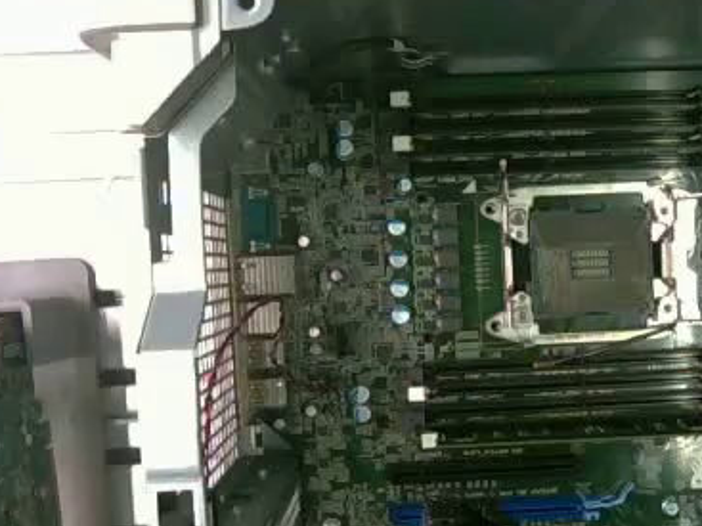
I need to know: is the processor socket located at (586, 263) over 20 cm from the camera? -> yes
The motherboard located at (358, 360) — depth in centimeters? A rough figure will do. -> 36 cm
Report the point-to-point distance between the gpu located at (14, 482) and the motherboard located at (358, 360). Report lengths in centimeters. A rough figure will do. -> 16 cm
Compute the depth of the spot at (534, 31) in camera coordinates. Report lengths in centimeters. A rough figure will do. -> 29 cm
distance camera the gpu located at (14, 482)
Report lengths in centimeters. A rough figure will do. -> 33 cm
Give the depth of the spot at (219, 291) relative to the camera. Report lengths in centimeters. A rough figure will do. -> 29 cm
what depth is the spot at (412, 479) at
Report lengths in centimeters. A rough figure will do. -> 35 cm
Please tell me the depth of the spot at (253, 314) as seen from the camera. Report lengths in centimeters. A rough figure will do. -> 33 cm
